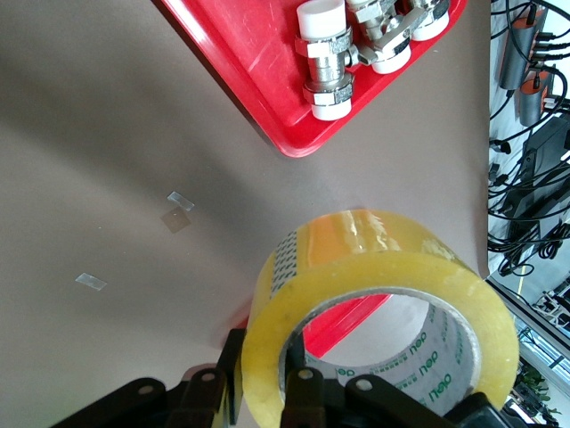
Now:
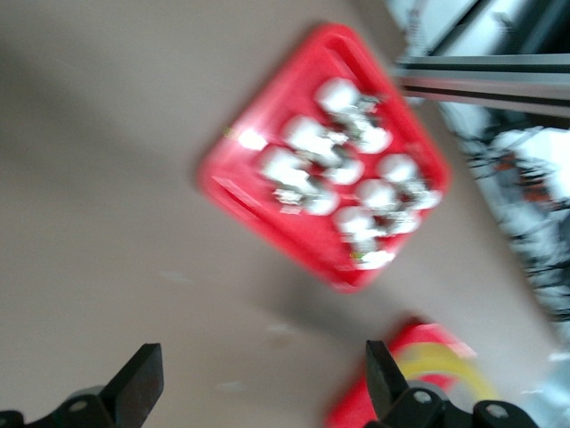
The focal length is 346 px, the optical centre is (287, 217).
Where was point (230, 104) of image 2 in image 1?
out of view
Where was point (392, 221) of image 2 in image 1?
[372, 43]
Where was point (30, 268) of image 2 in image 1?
out of view
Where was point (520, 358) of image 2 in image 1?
hidden
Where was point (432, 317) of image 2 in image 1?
hidden
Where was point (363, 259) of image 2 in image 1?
[318, 99]
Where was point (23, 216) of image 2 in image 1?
out of view
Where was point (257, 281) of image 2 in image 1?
[129, 99]
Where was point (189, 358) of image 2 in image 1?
out of view
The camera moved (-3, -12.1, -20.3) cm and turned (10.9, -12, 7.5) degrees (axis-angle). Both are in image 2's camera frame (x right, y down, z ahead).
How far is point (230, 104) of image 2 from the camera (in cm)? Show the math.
Same point in image 1: out of view, so can't triangulate
Estimated depth ≈ 40.6 cm
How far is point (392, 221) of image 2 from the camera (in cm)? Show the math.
Same point in image 1: (372, 43)
Lens distortion: small
With the camera's turn undone = (372, 43) rotated by (-10.9, 12, -7.5) degrees = (424, 97)
Shift in y = 97 - 221 = -124 px
Pixels from centre = 97 - 217 = -120 px
Depth = (focal length × move down - pixels from centre × move ahead) / shift = (346 × (-12.1) - (-120) × (-20.3)) / (-124) = (-4186.6 - 2436) / (-124) = -6622.6 / (-124) = 53.4 cm
